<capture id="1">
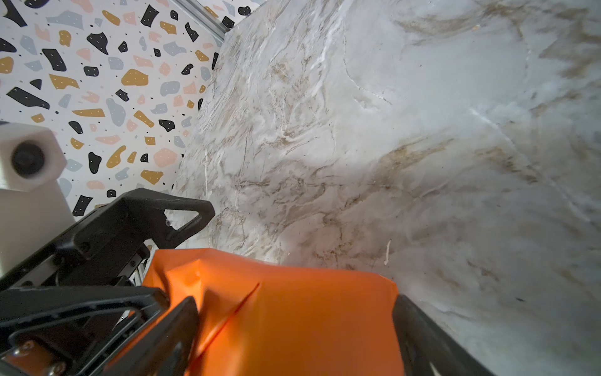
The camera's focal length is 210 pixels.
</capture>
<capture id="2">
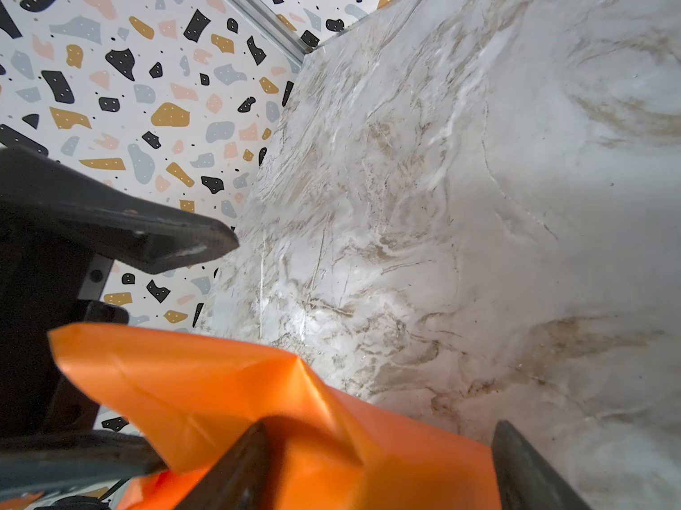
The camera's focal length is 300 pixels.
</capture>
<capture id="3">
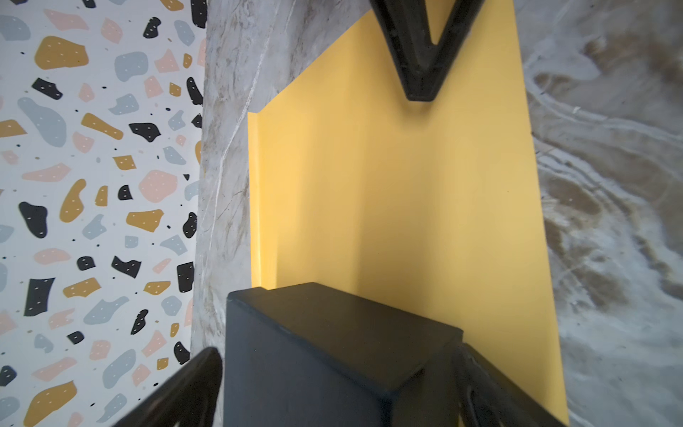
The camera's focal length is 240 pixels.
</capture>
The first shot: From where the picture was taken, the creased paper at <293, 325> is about 8 centimeters away.
